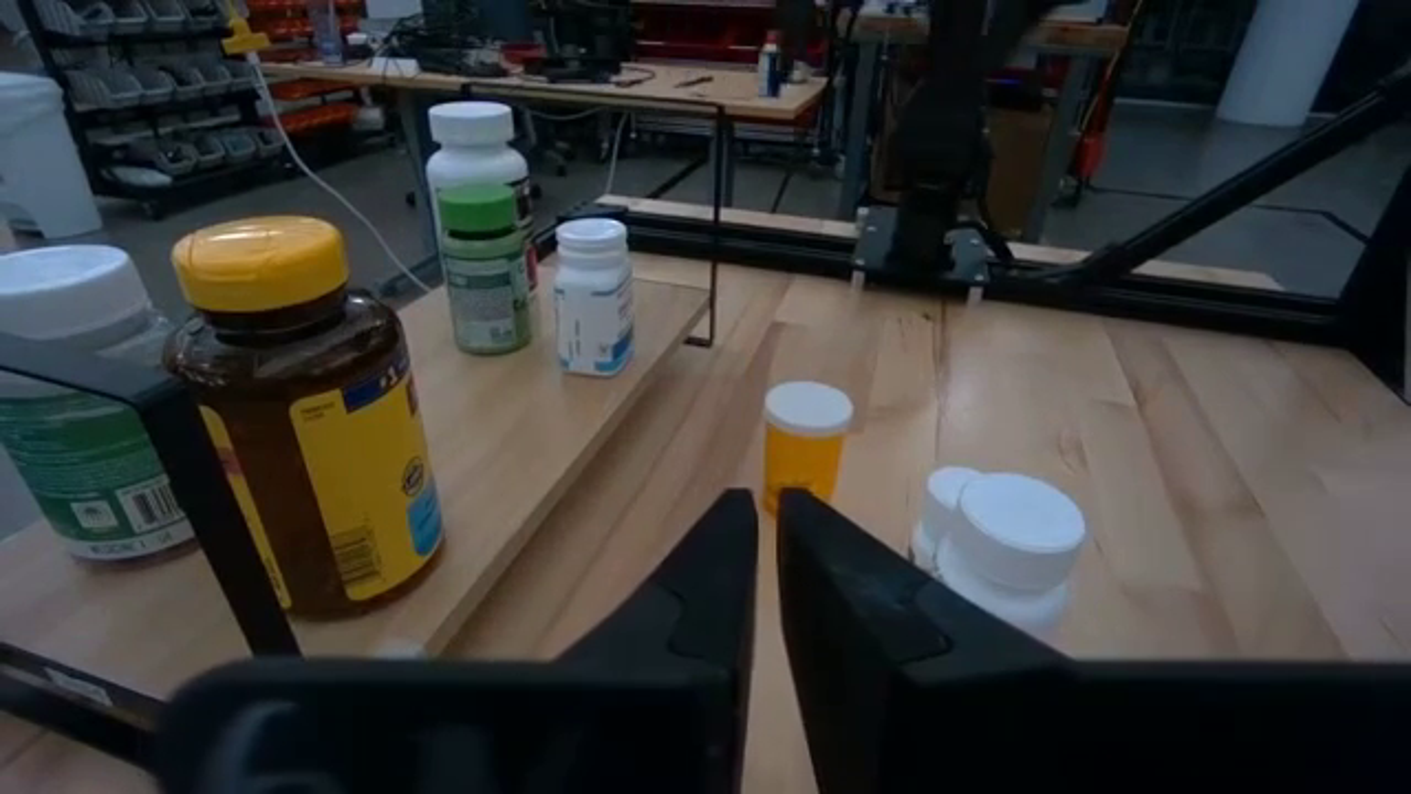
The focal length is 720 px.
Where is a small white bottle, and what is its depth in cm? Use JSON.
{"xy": [596, 265], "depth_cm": 39.6}
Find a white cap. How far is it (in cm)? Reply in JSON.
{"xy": [71, 285], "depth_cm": 23.9}
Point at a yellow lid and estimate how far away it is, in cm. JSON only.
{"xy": [256, 263], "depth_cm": 20.8}
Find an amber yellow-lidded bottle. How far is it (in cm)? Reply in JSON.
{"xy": [287, 353], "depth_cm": 21.9}
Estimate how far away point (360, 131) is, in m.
3.785
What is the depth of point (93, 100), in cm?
305.7
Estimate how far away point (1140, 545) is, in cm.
38.5
